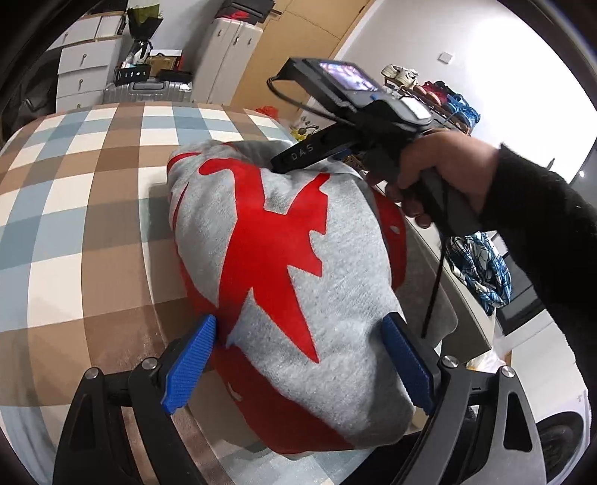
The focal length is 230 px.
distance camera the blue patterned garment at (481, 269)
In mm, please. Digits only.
328
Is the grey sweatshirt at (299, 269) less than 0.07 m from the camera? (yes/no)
no
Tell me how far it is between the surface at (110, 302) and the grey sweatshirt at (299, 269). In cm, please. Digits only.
14.3
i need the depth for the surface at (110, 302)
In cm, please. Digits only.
12.6
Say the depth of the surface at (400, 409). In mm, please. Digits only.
79
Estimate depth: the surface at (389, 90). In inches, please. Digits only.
41.2
